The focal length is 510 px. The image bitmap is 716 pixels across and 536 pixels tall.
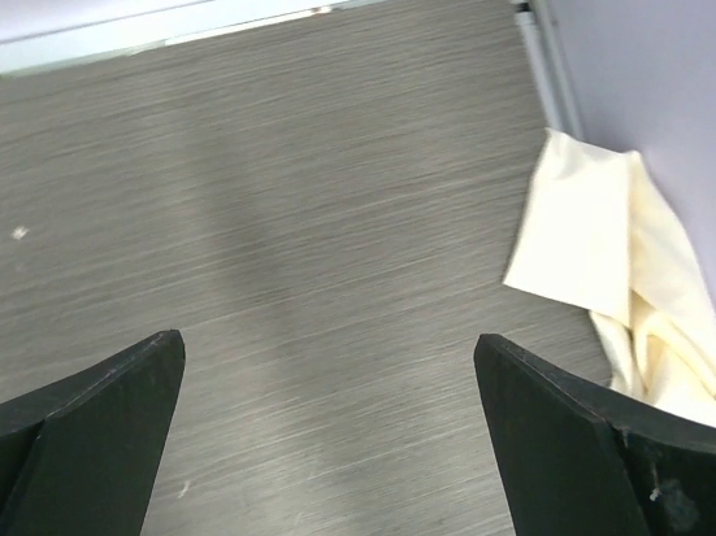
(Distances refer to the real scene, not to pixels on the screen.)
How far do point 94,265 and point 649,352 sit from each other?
1.332ft

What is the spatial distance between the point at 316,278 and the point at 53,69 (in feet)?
0.781

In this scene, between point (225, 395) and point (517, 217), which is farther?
point (517, 217)

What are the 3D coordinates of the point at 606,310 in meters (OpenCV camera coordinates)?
(0.184, 0.032, 0.385)

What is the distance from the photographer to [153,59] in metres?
0.360

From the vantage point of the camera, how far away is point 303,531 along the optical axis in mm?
354

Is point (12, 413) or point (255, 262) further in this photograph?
point (255, 262)

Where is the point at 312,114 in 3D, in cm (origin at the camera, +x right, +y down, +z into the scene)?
(-3.4, -11.2, 37.6)

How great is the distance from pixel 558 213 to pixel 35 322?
382mm

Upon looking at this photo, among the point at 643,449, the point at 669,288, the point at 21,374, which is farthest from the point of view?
the point at 669,288

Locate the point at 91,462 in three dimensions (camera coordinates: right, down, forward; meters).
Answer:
(-0.050, 0.037, 0.092)

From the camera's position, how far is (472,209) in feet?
1.278

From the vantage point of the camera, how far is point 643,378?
0.383m

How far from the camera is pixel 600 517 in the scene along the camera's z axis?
0.081 m

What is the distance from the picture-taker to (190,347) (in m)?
0.351

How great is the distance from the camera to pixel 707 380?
14.47 inches

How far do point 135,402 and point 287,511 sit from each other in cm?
27.9

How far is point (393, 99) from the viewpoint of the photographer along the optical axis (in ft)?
1.266

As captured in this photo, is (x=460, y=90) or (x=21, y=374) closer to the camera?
(x=21, y=374)

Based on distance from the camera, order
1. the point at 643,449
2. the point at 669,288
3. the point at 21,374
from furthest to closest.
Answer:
the point at 669,288 > the point at 21,374 > the point at 643,449

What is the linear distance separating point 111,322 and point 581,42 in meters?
0.423

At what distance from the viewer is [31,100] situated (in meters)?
0.345

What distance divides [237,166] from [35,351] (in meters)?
0.188
